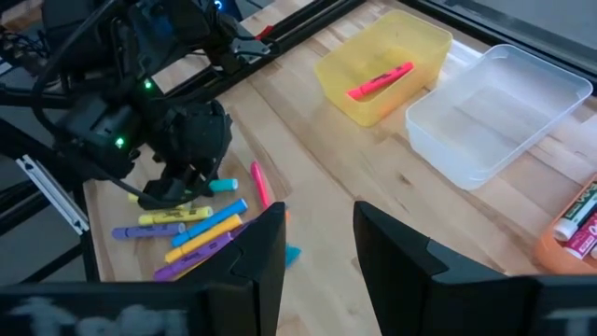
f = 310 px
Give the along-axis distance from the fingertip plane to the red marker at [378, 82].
about 41.8 cm
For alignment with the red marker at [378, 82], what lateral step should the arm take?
right 12.2 cm
